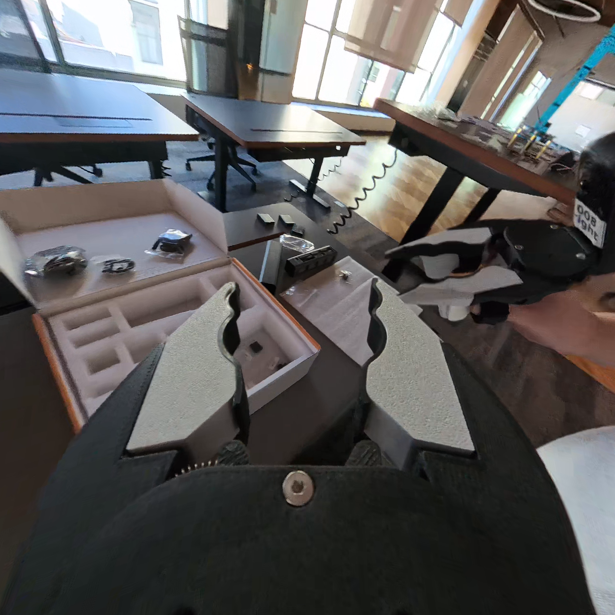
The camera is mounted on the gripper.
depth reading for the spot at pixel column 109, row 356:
0.39 m.
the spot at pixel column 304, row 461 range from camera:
0.40 m.
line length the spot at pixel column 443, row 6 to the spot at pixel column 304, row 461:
7.30 m.
